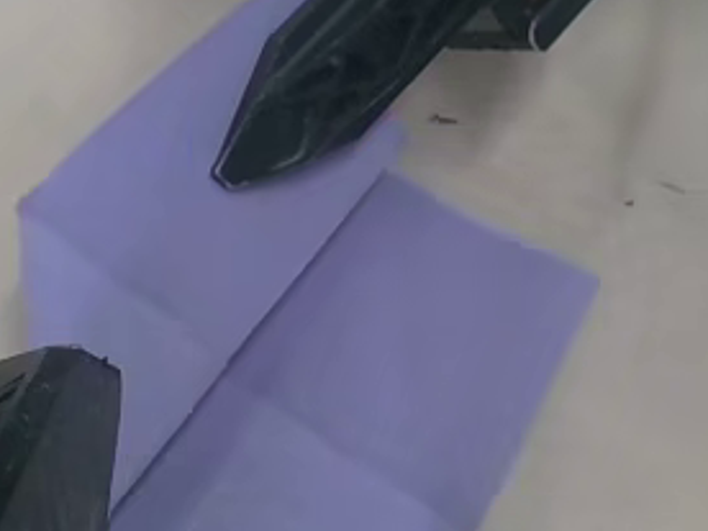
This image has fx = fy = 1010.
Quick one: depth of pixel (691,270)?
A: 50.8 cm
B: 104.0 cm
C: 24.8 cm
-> C: 24.8 cm
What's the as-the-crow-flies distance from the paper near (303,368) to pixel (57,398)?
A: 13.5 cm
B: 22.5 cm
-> A: 13.5 cm
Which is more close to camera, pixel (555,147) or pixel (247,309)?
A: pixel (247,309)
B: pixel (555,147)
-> A: pixel (247,309)
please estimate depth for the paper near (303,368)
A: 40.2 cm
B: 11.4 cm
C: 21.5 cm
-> C: 21.5 cm
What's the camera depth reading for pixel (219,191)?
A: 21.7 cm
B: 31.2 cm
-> A: 21.7 cm
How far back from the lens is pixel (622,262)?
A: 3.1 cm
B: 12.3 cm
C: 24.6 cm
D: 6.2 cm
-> C: 24.6 cm
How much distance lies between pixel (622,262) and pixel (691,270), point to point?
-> 1.8 cm.
